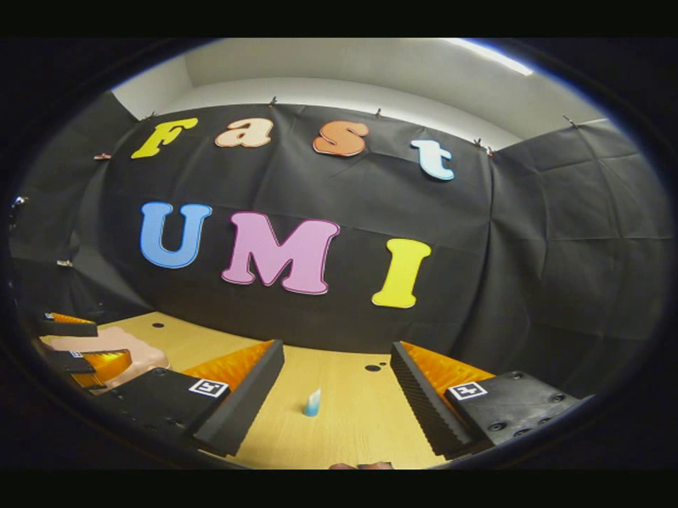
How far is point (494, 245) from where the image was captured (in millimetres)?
702

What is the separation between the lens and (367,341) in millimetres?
746

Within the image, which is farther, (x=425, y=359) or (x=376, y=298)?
(x=376, y=298)

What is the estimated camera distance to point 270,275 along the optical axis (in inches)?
27.37

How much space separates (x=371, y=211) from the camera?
2.304ft

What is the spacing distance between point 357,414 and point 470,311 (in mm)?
666

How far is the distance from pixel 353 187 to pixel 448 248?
0.426m

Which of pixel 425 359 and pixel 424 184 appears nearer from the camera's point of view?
pixel 425 359

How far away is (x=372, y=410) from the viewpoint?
41.2cm

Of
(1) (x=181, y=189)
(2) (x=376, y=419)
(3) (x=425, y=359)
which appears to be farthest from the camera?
(1) (x=181, y=189)

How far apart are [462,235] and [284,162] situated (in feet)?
2.389

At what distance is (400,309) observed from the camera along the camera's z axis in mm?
739

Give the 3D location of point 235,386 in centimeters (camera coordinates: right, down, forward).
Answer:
(-4.8, 6.8, 7.0)

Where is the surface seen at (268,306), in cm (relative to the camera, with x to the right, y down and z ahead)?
(-24.9, 20.7, 70.7)

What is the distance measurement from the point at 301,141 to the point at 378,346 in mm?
928

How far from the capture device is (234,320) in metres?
0.706

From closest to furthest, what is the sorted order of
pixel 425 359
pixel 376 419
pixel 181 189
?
1. pixel 425 359
2. pixel 376 419
3. pixel 181 189

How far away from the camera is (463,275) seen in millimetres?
742

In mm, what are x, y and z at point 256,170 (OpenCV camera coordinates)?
(-291, -344, 660)

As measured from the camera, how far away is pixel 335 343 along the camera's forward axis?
0.739m

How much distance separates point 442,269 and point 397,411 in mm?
583

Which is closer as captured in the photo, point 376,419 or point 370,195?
point 376,419

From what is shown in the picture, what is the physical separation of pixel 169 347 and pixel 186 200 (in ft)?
2.099
